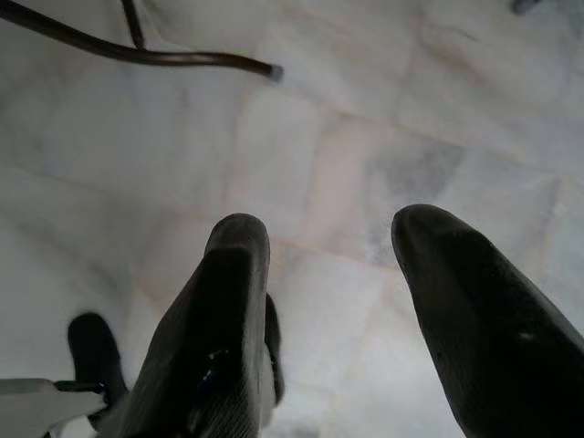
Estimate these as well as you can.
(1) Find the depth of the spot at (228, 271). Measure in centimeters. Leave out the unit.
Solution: 6.8
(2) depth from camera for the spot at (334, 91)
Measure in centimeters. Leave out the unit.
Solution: 66.5
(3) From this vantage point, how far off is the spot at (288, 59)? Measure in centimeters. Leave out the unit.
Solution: 66.7
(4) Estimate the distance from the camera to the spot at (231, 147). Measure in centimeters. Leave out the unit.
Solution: 65.7
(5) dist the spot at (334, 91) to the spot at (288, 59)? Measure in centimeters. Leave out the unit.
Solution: 10.2
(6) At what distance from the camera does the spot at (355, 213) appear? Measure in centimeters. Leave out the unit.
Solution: 65.2
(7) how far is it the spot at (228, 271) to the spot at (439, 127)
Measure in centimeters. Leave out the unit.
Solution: 68.0
